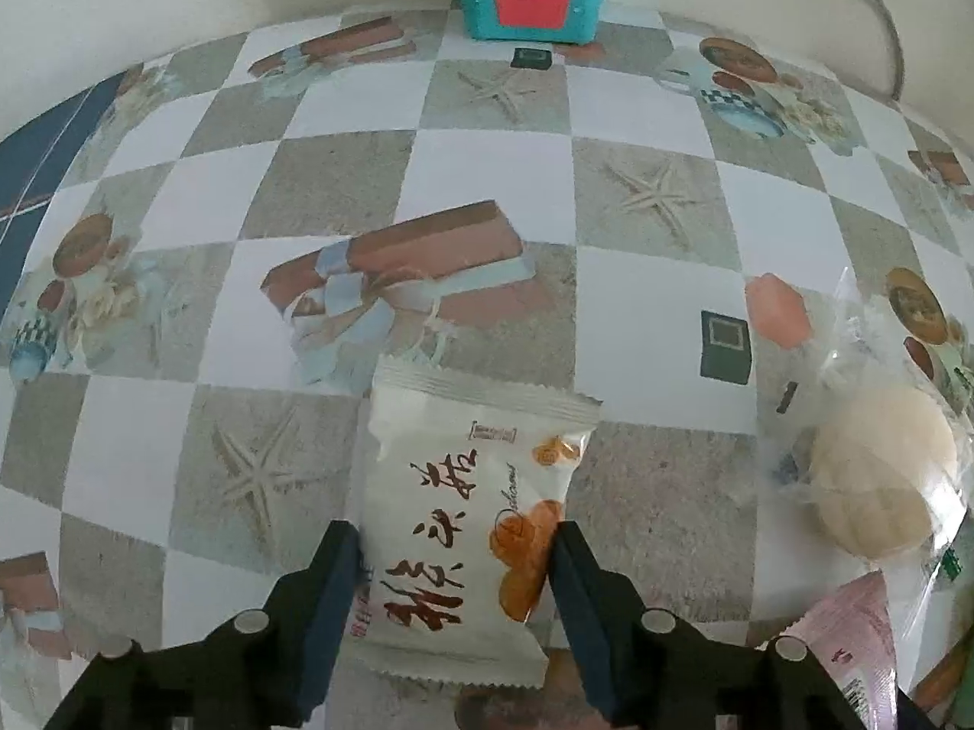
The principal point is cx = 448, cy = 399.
Q1. Output the position of the white snack packet relative to the camera: x, y, z in millimeters, axes x right, y up, z forward.
A1. (5, -28, 116)

